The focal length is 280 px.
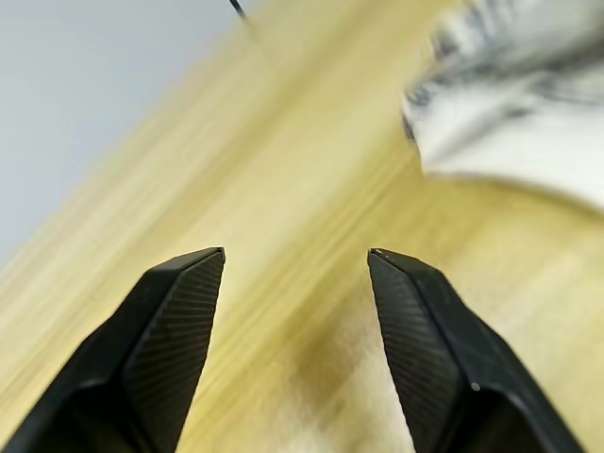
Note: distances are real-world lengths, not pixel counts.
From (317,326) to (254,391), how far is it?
0.041 m

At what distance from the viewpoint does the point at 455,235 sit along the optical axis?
129mm

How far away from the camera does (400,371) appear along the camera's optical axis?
7.6cm

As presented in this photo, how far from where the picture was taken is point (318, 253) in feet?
0.515

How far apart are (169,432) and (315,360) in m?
0.070

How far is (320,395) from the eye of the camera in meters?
0.116

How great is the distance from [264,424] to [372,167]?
0.468 feet

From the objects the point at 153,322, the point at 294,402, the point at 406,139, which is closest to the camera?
the point at 153,322

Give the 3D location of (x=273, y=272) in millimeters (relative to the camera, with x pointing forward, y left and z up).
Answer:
(165, 18, -17)

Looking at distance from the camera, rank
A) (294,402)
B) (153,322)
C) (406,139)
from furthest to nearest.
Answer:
(406,139) → (294,402) → (153,322)

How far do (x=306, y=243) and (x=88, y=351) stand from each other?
4.71 inches

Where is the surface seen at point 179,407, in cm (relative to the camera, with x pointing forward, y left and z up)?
(7.0, 3.1, -4.0)

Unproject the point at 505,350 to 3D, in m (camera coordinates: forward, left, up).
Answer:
(0.056, -0.039, -0.021)

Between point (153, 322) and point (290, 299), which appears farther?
point (290, 299)

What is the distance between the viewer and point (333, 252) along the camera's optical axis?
6.04 inches

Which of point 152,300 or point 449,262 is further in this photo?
point 449,262

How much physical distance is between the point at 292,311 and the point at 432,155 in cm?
10.9

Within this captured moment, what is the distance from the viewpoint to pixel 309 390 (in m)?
0.119

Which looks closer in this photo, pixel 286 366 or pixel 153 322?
pixel 153 322

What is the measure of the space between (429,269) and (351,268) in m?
0.073

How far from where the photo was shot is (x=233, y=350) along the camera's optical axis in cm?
14.8

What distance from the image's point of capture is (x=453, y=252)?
126 mm

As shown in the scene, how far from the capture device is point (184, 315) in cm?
7.0
